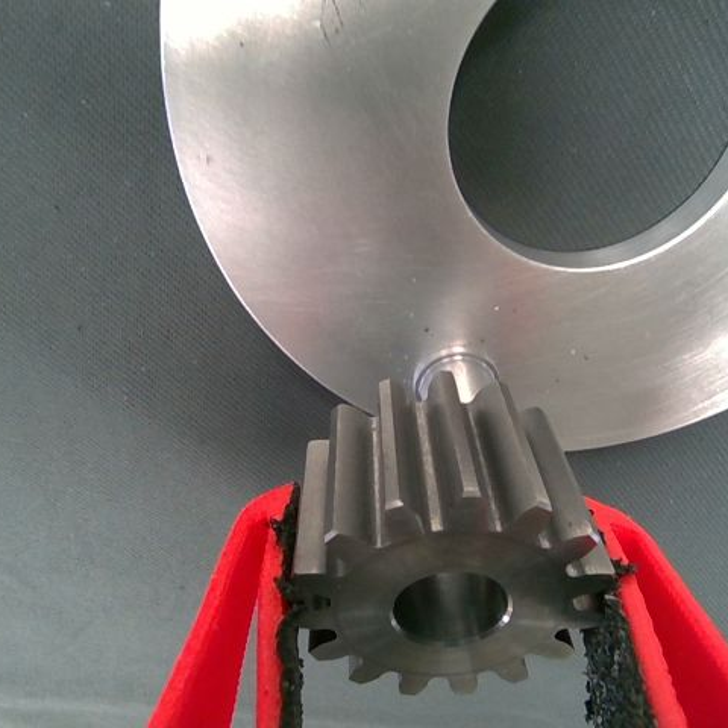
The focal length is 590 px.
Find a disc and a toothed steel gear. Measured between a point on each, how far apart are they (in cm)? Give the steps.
Disc: at (308, 105), depth ≈ 9.0 cm
Toothed steel gear: at (449, 560), depth ≈ 7.3 cm
Gap in the image plane ≈ 6.7 cm
Depth gap = 9.0 - 7.3 = 1.7 cm
Total distance = √(gap in the image plane² + depth gap²) = √(6.7² + 1.7²) = 6.9 cm
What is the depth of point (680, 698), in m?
0.066
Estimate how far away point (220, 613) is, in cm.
6.9
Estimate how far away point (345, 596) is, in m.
0.077
